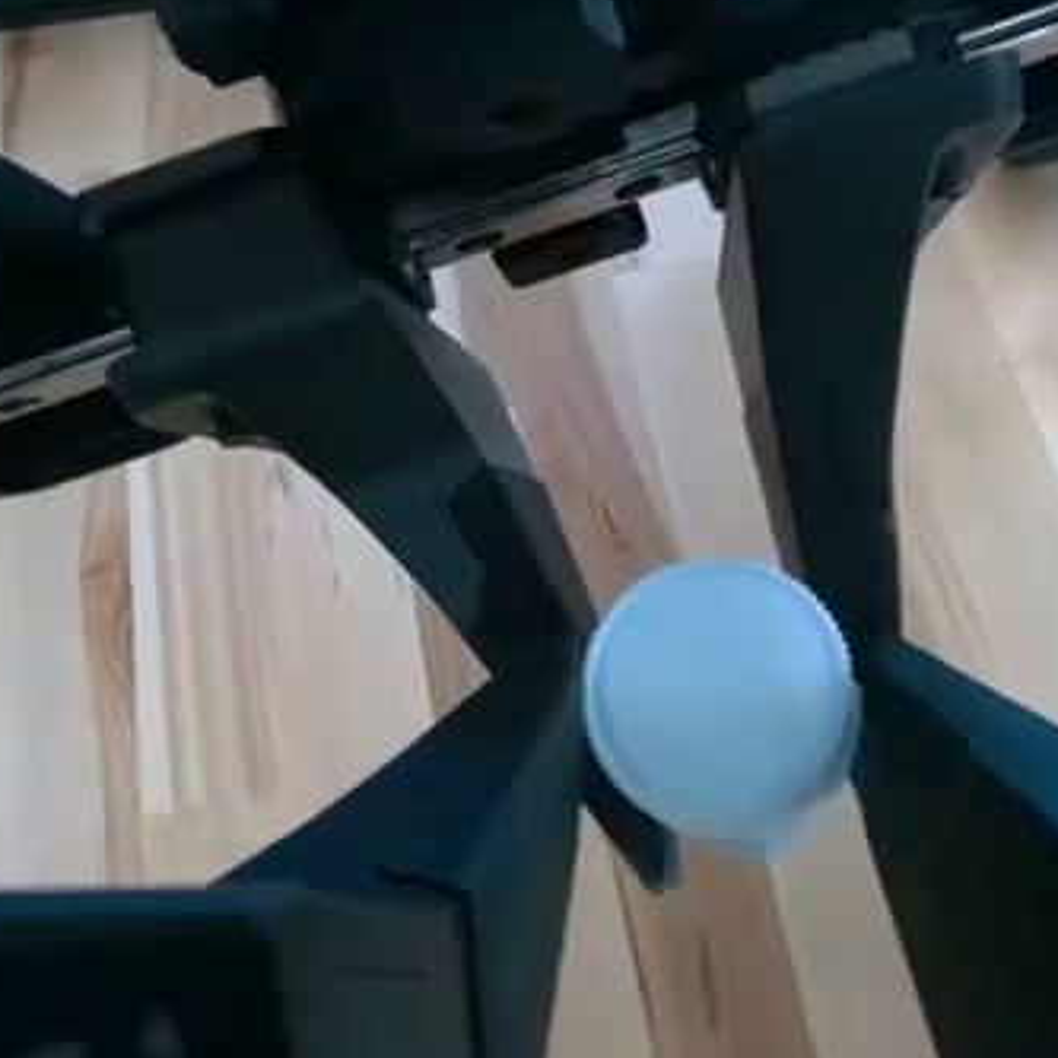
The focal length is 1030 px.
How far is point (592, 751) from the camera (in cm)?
9.8
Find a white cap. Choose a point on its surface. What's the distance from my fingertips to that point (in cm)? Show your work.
Where the fingertips would meet: at (733, 672), depth ~ 10.9 cm
White cap: at (722, 697), depth ~ 9.5 cm
Ahead = object depth - fingertip depth = 9.5 - 10.9 = -1.4 cm
Right of the fingertips ~ -0.2 cm
Down from the fingertips ~ 0.0 cm
Distance = sqrt(ahead**2 + right**2 + down**2) = sqrt((-1.4)**2 + (-0.2)**2 + 0.0**2) = 1.4 cm
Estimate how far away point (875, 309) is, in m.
0.116
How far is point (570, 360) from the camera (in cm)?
37.1
